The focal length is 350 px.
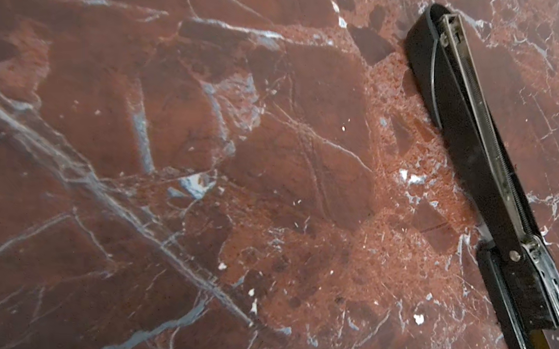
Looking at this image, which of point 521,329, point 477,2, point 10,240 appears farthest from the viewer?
point 477,2

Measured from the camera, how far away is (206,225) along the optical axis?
0.498ft

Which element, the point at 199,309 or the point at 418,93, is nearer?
the point at 199,309

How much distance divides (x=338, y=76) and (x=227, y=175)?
81 mm

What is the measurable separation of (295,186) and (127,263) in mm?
72

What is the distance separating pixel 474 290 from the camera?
7.19 inches

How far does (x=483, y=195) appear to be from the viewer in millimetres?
182

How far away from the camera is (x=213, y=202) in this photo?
15.5cm

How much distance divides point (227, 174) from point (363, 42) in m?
0.11

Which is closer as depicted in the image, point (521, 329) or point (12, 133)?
point (12, 133)

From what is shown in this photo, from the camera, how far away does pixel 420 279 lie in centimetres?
17.4

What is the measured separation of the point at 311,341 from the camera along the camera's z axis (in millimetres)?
151

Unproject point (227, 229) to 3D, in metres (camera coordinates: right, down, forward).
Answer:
(-0.020, 0.022, 0.154)

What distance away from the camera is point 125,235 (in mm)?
143

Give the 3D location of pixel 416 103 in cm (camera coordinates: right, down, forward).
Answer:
(8.6, -4.1, 20.6)

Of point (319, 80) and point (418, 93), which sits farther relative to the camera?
point (418, 93)

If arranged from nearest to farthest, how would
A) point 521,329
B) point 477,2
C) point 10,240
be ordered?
point 10,240, point 521,329, point 477,2

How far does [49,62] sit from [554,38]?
369 millimetres

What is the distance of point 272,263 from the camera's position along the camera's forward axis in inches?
6.11

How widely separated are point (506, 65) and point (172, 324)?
0.903 ft

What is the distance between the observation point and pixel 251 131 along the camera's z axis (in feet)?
0.55

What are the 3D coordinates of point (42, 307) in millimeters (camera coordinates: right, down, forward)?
(-73, 40, 131)

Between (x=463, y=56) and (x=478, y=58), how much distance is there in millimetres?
66
